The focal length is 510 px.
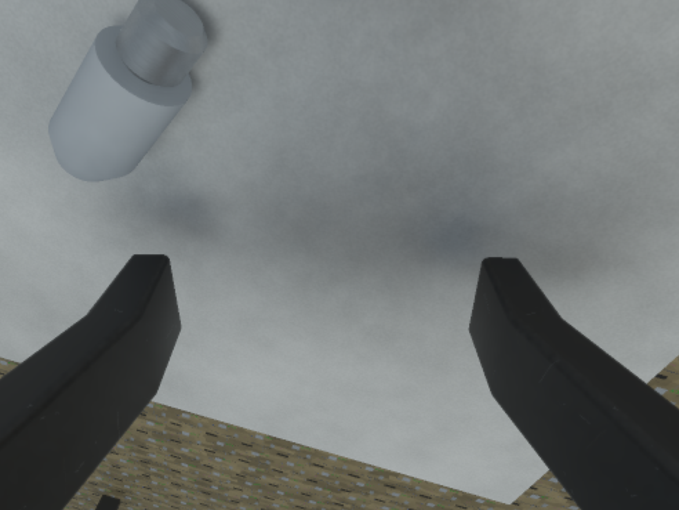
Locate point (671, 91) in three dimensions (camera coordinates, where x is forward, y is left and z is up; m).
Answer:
(0.097, -0.064, 0.031)

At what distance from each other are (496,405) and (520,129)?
0.103 metres

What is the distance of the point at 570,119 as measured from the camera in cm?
10.5

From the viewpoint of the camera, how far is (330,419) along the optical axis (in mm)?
200

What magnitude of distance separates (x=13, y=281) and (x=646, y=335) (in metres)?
0.201

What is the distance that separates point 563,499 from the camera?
2107 millimetres

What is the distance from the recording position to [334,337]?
0.546 ft

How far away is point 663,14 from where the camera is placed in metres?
0.089

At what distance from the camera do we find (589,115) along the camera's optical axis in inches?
4.06

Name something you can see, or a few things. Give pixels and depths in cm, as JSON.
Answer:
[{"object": "plug", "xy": [127, 89], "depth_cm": 9.5}]

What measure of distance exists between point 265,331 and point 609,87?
4.74 inches

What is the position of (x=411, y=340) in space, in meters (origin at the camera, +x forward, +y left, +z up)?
(0.160, -0.022, -0.026)

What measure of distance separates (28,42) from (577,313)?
153 mm

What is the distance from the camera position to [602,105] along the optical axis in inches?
4.00

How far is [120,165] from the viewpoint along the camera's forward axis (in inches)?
4.41
